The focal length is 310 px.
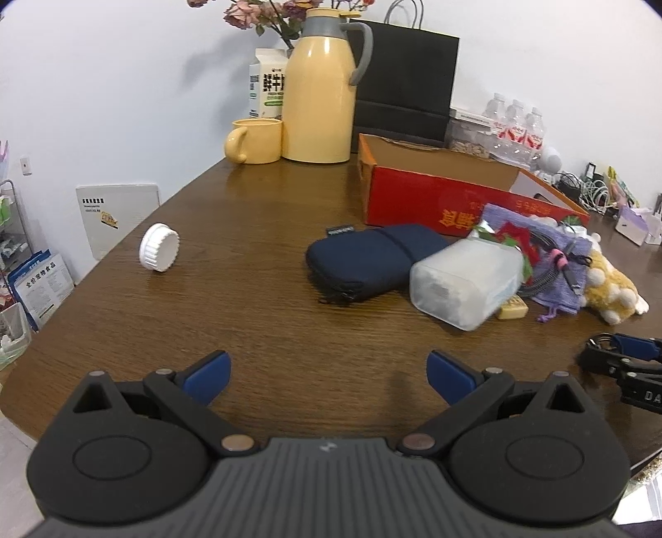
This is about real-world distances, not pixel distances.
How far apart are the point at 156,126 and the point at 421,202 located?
84.2 centimetres

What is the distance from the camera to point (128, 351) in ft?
0.567

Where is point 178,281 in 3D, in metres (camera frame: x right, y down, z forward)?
(-0.127, 0.005, 0.239)

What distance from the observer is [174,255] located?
25.4 centimetres

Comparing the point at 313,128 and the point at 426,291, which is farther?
the point at 313,128

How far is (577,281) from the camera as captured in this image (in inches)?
9.10

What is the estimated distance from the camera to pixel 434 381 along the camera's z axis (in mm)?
130

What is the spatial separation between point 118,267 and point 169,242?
0.232 ft

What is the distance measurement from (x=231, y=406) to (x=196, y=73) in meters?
0.873

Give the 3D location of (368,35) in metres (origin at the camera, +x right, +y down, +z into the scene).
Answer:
(0.068, -0.417, 0.413)

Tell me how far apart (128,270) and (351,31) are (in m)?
0.644

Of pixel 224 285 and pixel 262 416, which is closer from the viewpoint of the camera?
pixel 262 416

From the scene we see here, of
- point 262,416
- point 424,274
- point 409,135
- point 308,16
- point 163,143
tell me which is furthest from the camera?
point 163,143

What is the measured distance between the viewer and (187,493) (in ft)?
0.134

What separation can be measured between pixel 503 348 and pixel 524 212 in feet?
0.677

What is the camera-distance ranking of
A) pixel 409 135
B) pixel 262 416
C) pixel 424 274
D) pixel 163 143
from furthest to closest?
pixel 163 143, pixel 409 135, pixel 424 274, pixel 262 416

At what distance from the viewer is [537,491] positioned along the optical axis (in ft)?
0.120

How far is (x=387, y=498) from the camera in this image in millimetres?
43

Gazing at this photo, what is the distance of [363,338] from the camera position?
20.7cm

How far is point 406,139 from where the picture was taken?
0.643m

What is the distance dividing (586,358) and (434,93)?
0.617 m

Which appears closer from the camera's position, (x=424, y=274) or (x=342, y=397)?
(x=342, y=397)

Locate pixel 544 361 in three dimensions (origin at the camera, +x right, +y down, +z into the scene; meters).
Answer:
(0.169, 0.067, 0.194)
